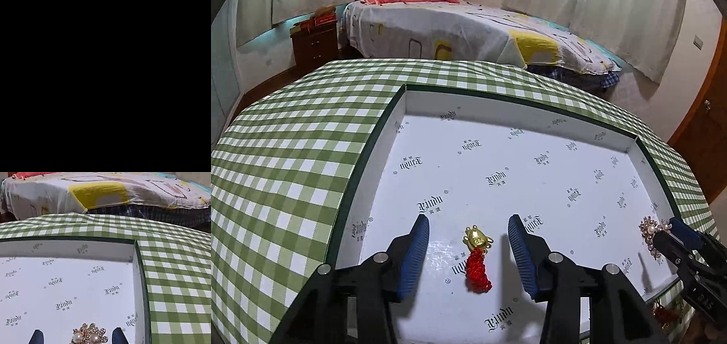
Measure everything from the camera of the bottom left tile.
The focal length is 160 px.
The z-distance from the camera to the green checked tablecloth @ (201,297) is 0.190 m.
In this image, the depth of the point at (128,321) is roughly 0.153 m.
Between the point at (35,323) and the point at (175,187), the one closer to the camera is the point at (35,323).
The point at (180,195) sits 0.858 m from the camera.
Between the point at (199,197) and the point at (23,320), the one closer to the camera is the point at (23,320).
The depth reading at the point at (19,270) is 0.216 m.
